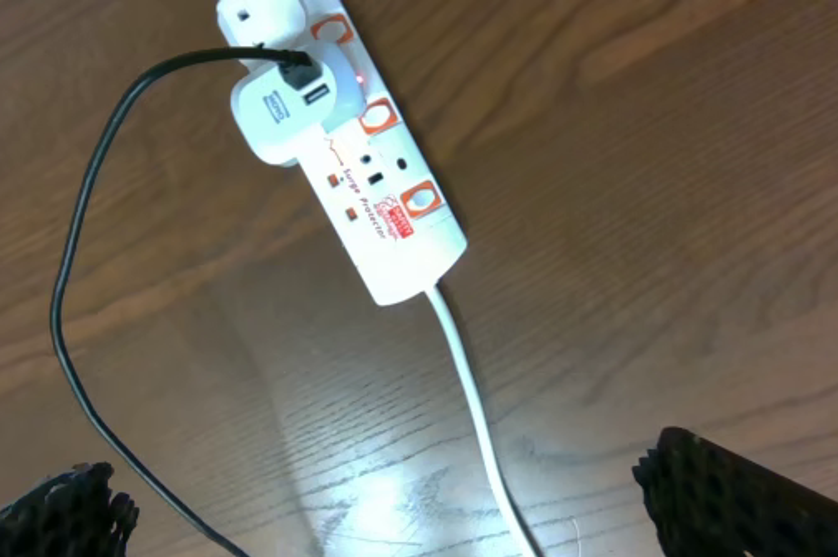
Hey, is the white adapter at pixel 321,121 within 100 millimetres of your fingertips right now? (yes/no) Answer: No
